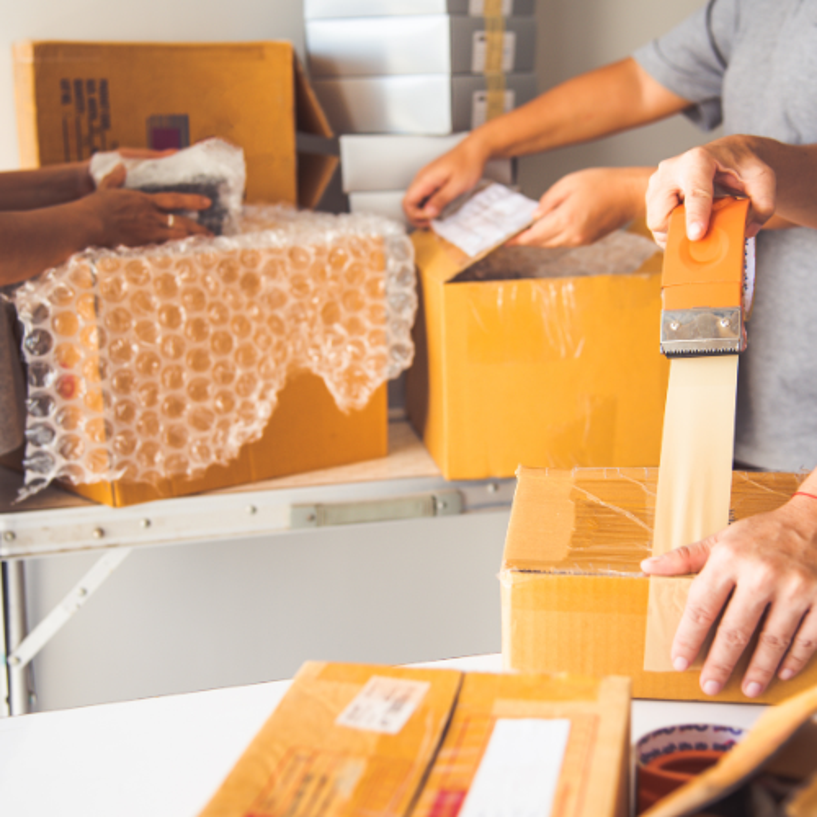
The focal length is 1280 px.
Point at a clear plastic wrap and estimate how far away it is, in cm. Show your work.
Position in the image: (208, 340)
Opposite edges: (28, 406), (410, 265)
Span in the image = sqrt((410 - 28)^2 + (406 - 265)^2) = 407 px
Physical span: about 42.2 cm
Distance = focal length * physical span / span in the image = 1280 * 42.2 / 407 = 132.7 cm
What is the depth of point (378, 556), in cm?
171.7
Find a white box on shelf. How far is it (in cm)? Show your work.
Position in the image: (414, 46)
Opposite edges: (308, 46), (535, 43)
Span in the image = sqrt((535 - 308)^2 + (46 - 43)^2) = 227 px
Physical span: about 26.4 cm
Distance = focal length * physical span / span in the image = 1280 * 26.4 / 227 = 148.9 cm
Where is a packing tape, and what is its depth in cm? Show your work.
Position in the image: (690, 486)
Opposite edges: (660, 669), (709, 358)
Span in the image = sqrt((709 - 660)^2 + (669 - 358)^2) = 315 px
Physical span: about 23.2 cm
Distance = focal length * physical span / span in the image = 1280 * 23.2 / 315 = 94.3 cm
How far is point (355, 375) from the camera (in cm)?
141.3
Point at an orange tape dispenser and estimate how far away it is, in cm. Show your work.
Position in the image: (708, 285)
Opposite edges: (695, 357), (723, 198)
Span in the image = sqrt((723 - 695)^2 + (357 - 198)^2) = 161 px
Physical span: about 11.7 cm
Distance = focal length * physical span / span in the image = 1280 * 11.7 / 161 = 93.0 cm
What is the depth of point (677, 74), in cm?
145.2
